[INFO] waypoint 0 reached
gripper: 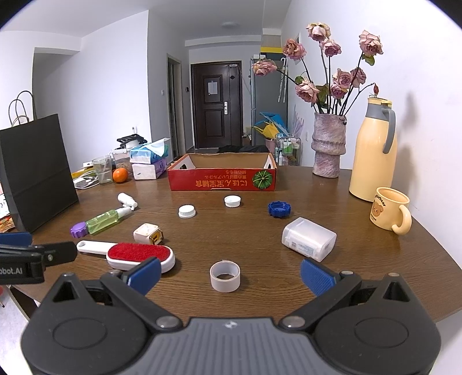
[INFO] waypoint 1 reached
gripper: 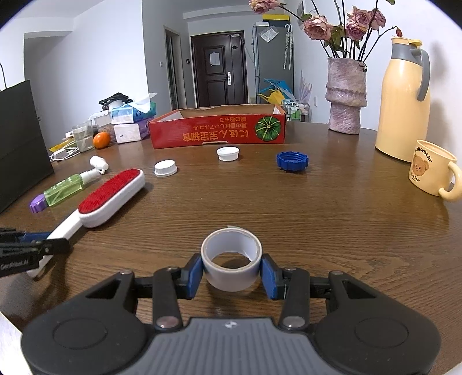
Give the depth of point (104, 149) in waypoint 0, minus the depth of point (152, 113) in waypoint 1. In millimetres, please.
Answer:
2290 mm.
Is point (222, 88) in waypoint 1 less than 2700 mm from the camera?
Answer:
No.
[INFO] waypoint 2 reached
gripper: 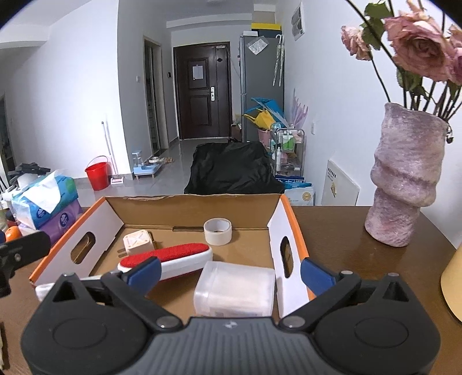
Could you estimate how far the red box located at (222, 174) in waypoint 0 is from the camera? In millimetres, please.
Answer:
632 mm.
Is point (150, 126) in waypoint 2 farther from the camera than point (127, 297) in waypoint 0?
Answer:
Yes.
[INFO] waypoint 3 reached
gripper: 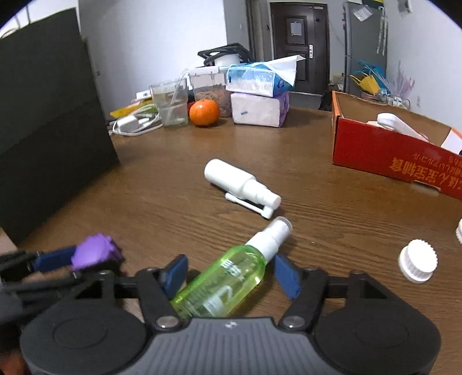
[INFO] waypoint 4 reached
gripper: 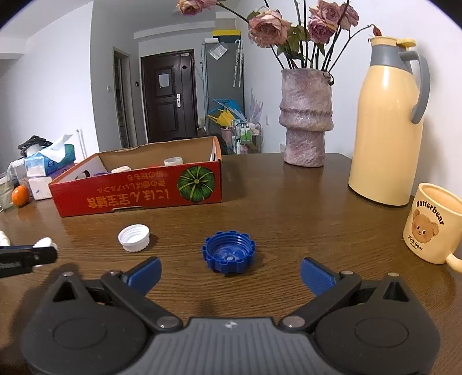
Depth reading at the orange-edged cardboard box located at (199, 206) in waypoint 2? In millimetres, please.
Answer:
362 mm.
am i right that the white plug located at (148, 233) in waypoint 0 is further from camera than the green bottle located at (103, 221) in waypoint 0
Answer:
No.
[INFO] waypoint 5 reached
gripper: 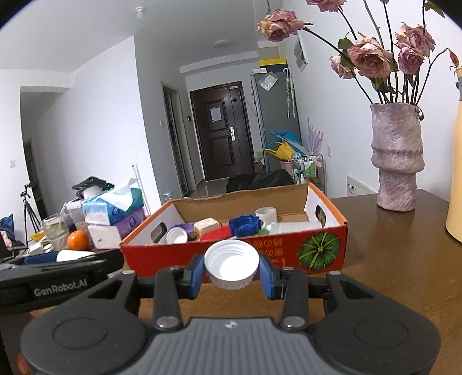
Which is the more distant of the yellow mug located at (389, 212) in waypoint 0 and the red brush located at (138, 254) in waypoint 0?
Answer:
The yellow mug.
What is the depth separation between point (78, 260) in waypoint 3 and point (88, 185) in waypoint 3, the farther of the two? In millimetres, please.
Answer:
147 mm.
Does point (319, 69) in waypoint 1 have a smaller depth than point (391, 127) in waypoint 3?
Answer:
No.
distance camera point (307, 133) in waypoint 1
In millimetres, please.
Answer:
565 mm.
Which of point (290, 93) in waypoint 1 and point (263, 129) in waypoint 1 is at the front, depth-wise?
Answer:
Point (263, 129) in waypoint 1.
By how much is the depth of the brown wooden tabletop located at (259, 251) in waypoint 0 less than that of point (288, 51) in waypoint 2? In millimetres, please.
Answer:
1586 mm.
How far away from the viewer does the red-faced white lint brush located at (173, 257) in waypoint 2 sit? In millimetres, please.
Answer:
259 mm.
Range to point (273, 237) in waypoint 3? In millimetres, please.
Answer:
157 mm.
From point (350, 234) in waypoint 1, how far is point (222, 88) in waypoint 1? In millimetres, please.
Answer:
4984 mm.
